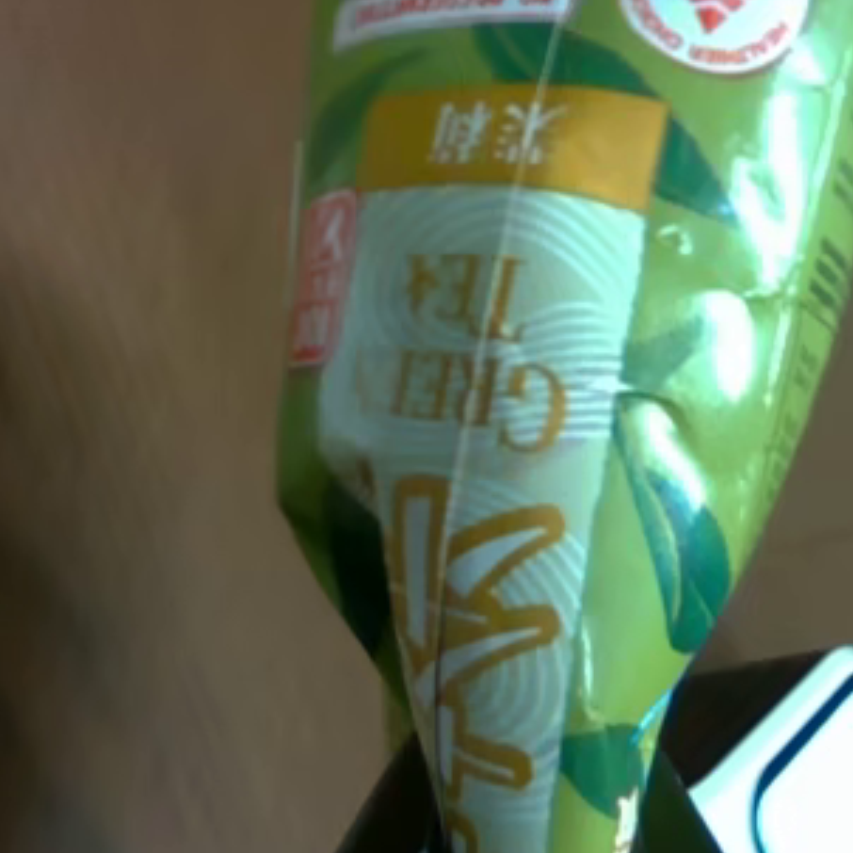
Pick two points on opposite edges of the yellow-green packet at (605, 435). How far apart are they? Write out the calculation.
Physical span ≈ 4.6 cm
Opposite edges: (285, 403), (791, 454)
Span in pixels = √((791 − 285)² + (454 − 403)²) = 509 px
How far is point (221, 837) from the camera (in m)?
0.177
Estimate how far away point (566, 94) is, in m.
0.072
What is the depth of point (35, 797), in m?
0.150
